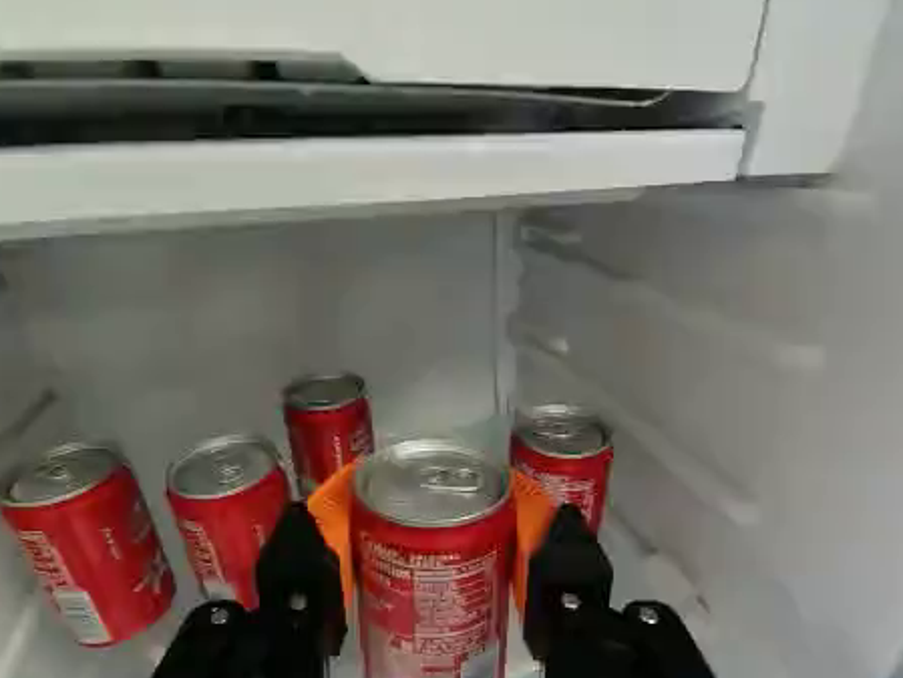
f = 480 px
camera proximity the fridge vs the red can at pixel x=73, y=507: The fridge
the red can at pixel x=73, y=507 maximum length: 11 centimetres
